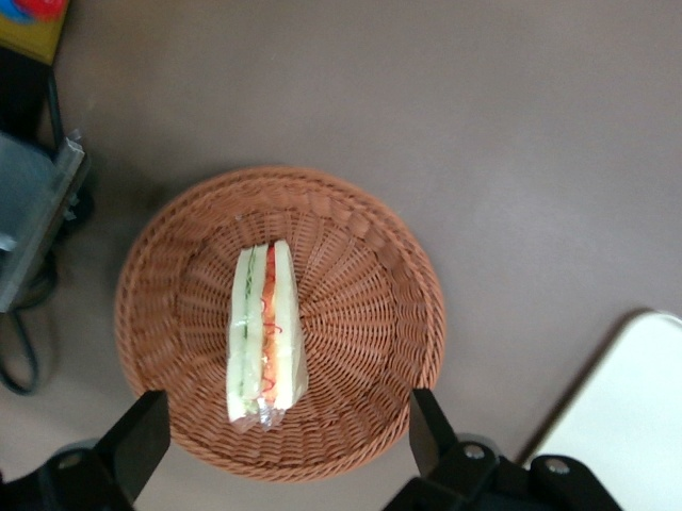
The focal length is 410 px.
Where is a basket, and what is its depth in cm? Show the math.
Pixel: (362, 318)
Endpoints: (197, 456), (360, 190)
Span in the image = √((360 - 197)² + (456 - 190)²) = 312 px
True span ≈ 28.9 cm
Depth = focal length · true span / span in the image = 410 · 28.9 / 312 = 38.0 cm
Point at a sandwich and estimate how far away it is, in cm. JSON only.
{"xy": [264, 333], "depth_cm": 32.4}
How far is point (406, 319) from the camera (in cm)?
39.0
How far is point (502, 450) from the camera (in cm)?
44.1
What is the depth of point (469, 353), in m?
0.423
